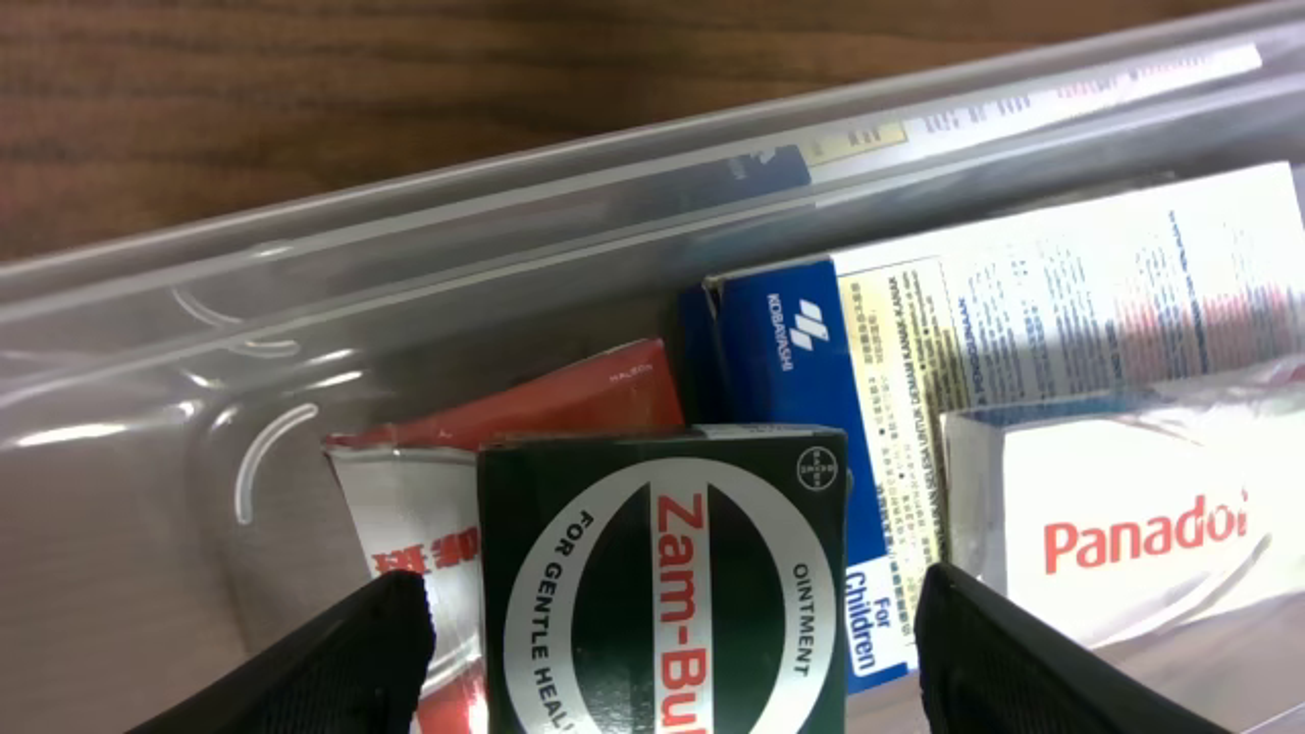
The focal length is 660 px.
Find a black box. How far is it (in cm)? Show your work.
Location: (663, 537)
Edge pixels: (484, 580), (841, 580)
Span in pixels = 841 - 484 = 357 px
True span ≈ 6.2 cm
Depth = focal length × true span / span in pixels = 660 × 6.2 / 357 = 11.5 cm
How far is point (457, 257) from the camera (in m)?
0.163
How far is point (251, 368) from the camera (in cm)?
15.4
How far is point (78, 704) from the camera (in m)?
0.146
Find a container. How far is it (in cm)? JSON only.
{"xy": [229, 337], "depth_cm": 15.3}
